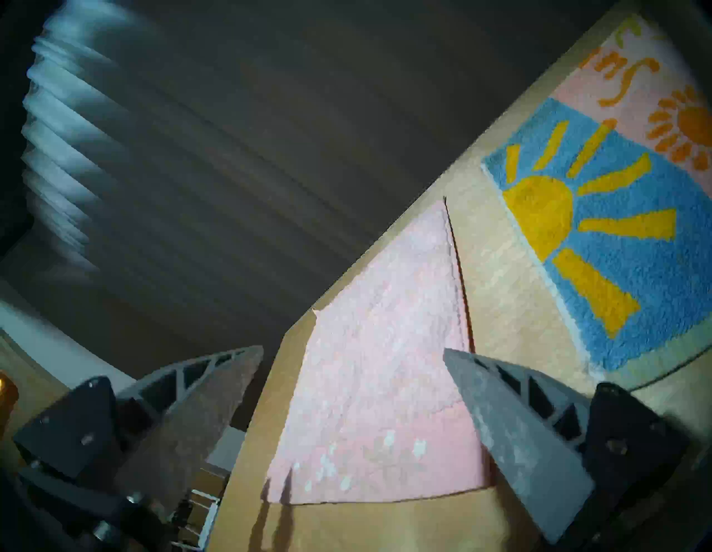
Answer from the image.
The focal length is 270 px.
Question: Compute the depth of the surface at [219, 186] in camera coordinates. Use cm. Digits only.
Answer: 111.8

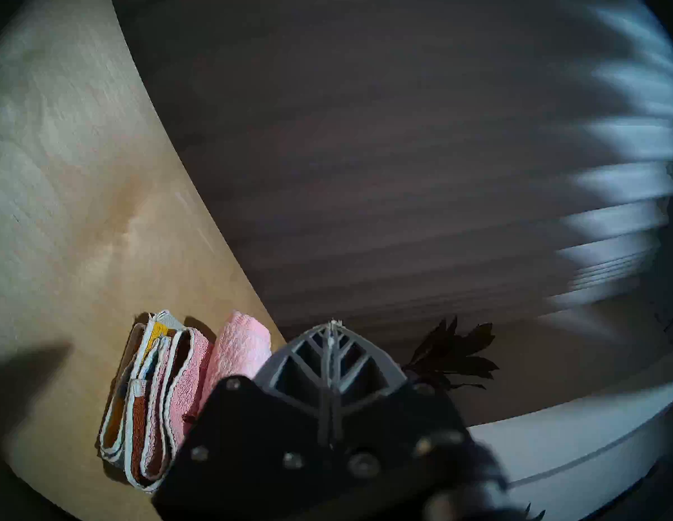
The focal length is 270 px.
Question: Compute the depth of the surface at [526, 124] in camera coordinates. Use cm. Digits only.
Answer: 84.6

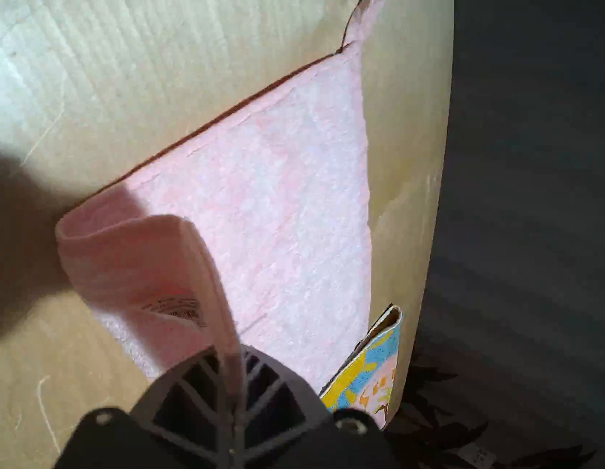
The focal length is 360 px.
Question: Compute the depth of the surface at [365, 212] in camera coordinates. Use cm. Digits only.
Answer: 32.3

